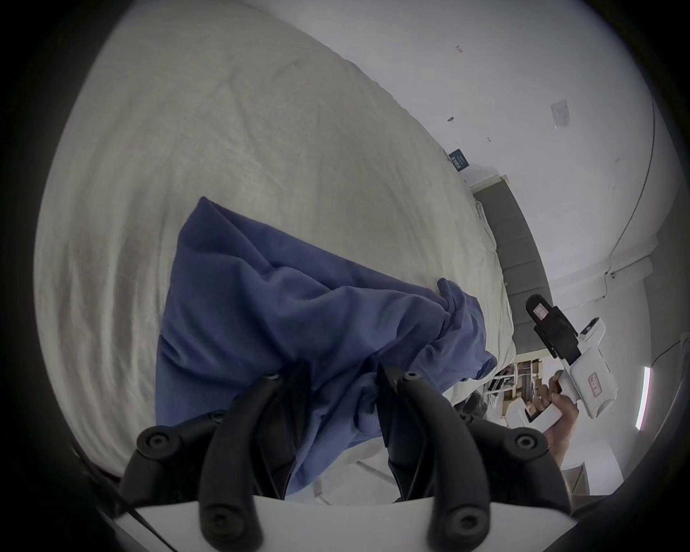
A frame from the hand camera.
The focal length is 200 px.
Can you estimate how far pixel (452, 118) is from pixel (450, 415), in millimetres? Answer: 1345
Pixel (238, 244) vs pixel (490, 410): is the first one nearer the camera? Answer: yes
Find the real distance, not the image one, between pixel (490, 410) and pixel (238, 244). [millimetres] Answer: 4019
